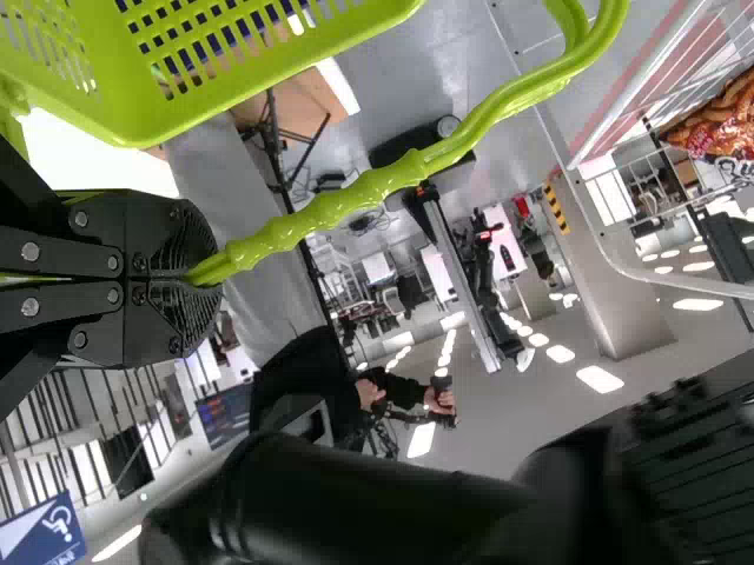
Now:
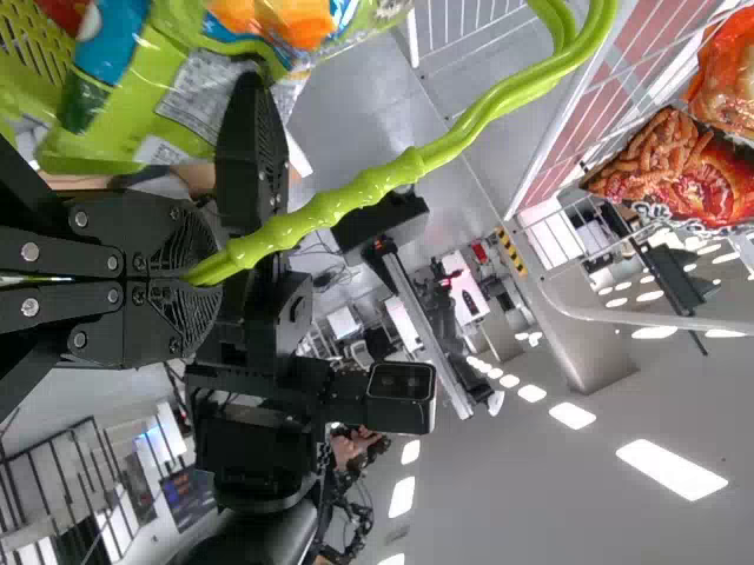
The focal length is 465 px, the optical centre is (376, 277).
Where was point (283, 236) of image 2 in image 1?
moved
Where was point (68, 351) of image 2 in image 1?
on the gripper
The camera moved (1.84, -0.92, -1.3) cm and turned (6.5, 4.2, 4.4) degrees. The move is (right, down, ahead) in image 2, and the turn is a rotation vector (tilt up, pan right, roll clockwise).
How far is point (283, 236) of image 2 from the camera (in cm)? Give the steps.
In image 1: it moved, so can't triangulate
Depth by eye ≈ 15.5 cm
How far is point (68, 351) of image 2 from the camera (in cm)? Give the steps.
In image 1: it moves with the camera, so can't triangulate
Depth by eye ≈ 12.3 cm
